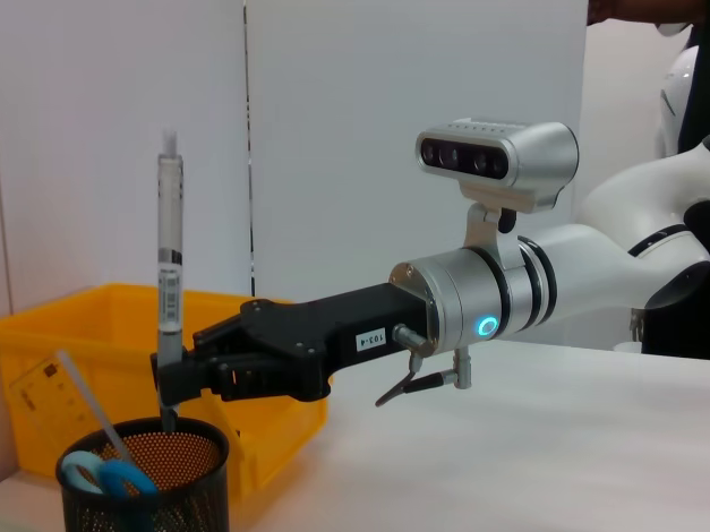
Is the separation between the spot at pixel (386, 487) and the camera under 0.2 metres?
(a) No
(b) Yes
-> a
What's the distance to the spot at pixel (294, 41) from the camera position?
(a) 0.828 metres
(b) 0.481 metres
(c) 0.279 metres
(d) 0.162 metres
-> a
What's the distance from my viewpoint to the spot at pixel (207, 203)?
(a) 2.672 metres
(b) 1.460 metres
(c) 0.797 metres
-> c
